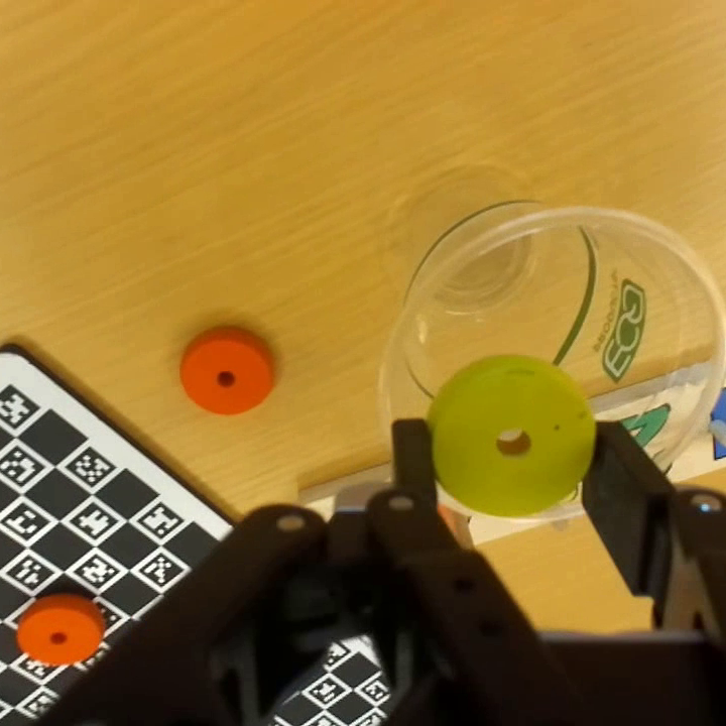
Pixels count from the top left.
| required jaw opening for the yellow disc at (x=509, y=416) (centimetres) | 3.5 |
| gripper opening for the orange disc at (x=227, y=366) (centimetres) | 3.6 |
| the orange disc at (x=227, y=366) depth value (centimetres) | 29.3 |
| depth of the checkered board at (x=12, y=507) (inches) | 12.5 |
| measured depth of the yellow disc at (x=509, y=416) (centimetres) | 15.9 |
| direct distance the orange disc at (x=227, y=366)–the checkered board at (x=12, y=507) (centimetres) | 11.7 |
